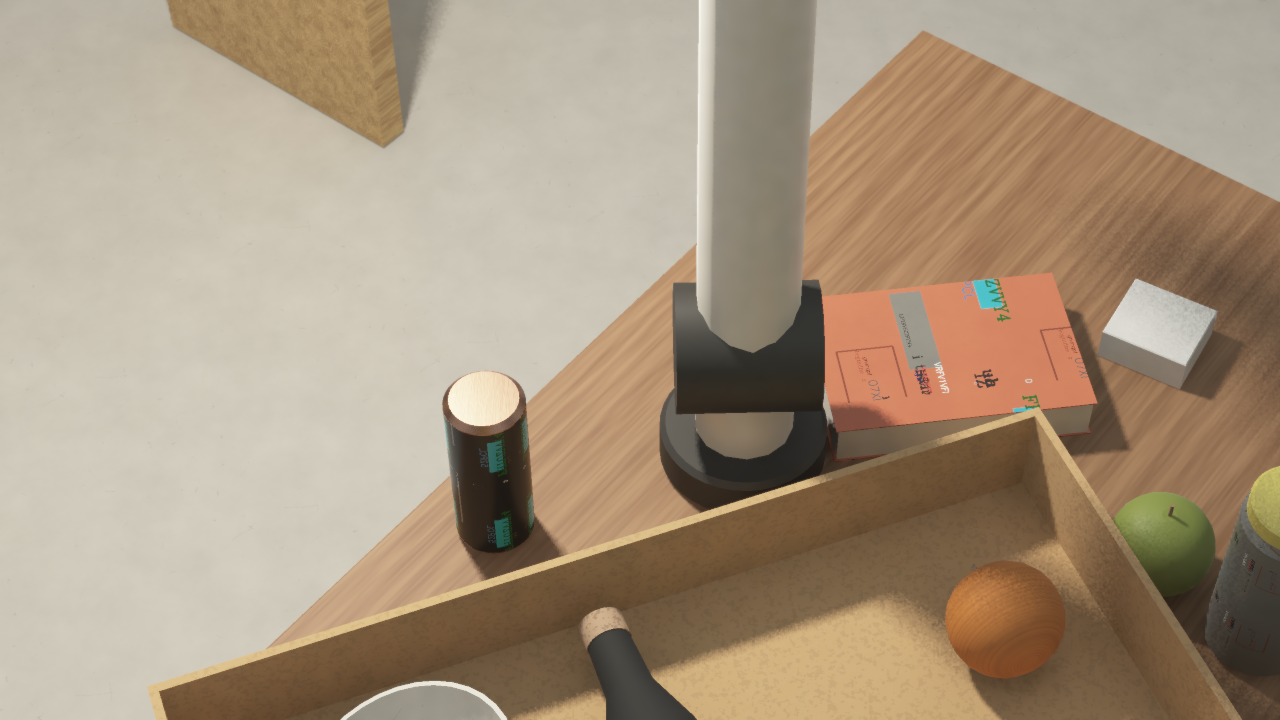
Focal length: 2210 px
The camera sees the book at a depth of 1.54 meters.
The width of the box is 0.07 meters.
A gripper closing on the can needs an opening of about 0.05 meters.
